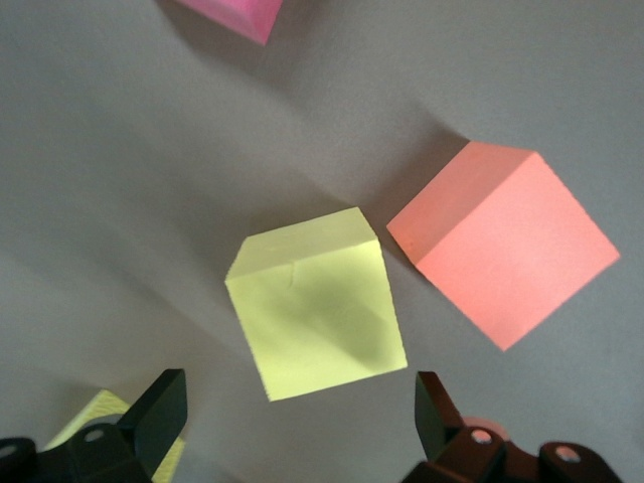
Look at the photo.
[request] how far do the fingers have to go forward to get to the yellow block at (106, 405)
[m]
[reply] Approximately 0.060 m.
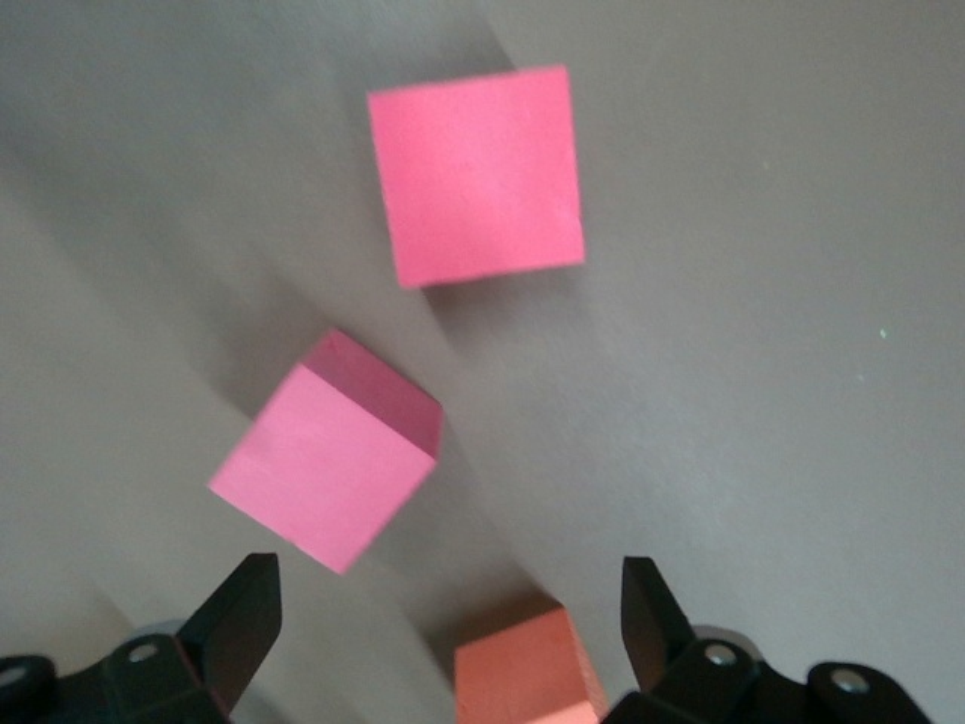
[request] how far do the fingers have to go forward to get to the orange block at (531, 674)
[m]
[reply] Approximately 0.096 m.
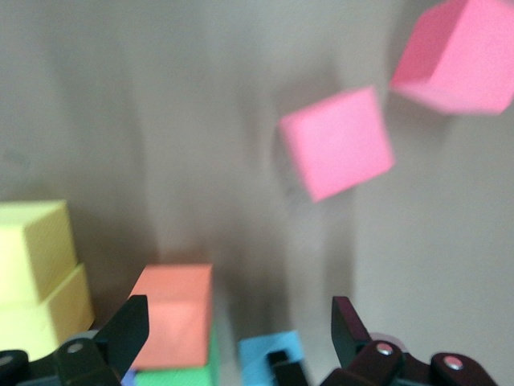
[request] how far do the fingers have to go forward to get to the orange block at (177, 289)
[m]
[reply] Approximately 0.074 m.
